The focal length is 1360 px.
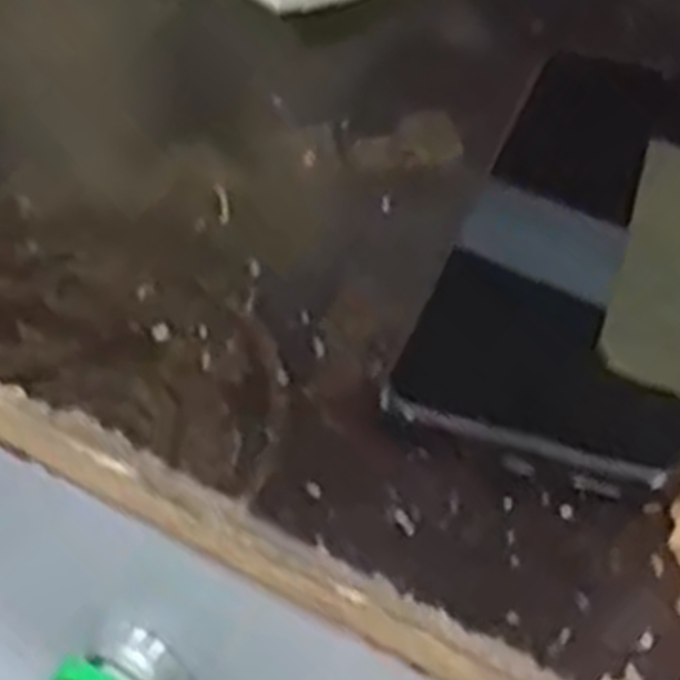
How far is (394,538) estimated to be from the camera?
30.7 cm

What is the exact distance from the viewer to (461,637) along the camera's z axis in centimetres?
28.6

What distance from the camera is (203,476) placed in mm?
319

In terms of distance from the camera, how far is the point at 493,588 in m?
0.30

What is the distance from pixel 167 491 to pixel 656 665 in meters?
0.12

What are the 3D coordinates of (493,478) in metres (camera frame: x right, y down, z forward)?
(0.036, 0.033, 0.318)

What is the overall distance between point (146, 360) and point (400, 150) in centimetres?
11.2

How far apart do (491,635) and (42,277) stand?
6.28 inches

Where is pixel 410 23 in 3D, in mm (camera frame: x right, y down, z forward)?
(24, -109, 488)

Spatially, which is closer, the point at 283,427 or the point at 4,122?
the point at 283,427

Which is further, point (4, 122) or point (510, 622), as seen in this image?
point (4, 122)

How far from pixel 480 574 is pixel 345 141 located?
0.16 meters

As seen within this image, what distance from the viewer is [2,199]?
388 mm

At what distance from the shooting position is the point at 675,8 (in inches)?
18.56

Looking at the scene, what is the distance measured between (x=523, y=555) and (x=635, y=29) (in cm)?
22.1

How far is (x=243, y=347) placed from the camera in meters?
0.35

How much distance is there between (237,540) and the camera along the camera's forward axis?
1.006 feet

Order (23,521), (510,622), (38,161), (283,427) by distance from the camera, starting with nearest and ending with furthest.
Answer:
(510,622) < (283,427) < (38,161) < (23,521)

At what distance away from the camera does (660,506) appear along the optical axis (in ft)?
1.02

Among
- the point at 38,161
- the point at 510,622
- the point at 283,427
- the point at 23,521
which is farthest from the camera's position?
the point at 23,521

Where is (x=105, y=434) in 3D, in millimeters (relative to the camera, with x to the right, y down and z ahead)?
(-57, 23, 328)
